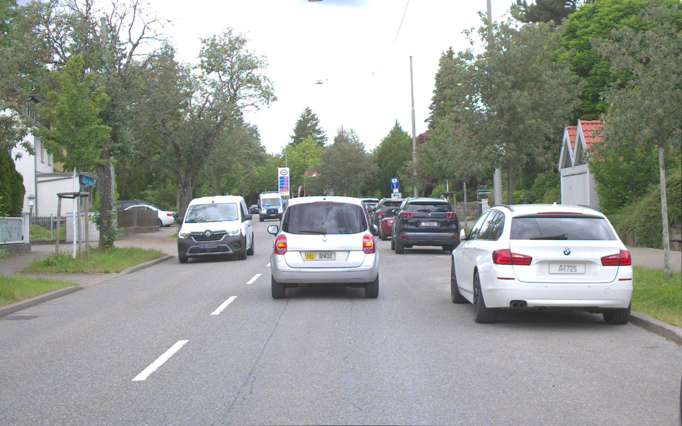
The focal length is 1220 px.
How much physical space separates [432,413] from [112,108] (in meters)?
22.3

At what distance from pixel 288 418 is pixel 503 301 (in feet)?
20.3

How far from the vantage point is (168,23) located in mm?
34866

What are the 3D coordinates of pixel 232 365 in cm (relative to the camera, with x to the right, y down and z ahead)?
(-99, 146, 1133)

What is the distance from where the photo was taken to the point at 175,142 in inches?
2120

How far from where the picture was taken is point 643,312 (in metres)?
16.0

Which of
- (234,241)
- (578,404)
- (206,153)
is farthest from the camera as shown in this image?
(206,153)

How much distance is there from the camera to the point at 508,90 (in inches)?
1303

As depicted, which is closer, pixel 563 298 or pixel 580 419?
pixel 580 419

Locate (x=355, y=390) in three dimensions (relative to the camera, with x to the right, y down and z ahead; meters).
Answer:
(0.13, 1.46, 9.85)

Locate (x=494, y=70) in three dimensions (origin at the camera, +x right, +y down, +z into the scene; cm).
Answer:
(424, -374, 3306)

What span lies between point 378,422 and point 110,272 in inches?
814

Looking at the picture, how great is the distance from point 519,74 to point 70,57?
12529 millimetres

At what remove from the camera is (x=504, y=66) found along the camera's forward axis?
32.8m

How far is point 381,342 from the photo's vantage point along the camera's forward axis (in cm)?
1319

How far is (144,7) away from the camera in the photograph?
35152mm

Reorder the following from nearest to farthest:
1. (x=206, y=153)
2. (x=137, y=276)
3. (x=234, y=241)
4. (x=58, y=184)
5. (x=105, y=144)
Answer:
1. (x=137, y=276)
2. (x=105, y=144)
3. (x=234, y=241)
4. (x=206, y=153)
5. (x=58, y=184)

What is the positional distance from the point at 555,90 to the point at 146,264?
40.2 feet

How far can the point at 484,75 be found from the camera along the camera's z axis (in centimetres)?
3281

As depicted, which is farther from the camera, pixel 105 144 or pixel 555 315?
pixel 105 144

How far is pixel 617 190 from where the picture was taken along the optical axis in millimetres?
36842

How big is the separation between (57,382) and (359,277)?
7430 mm

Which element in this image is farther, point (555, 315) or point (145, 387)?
point (555, 315)
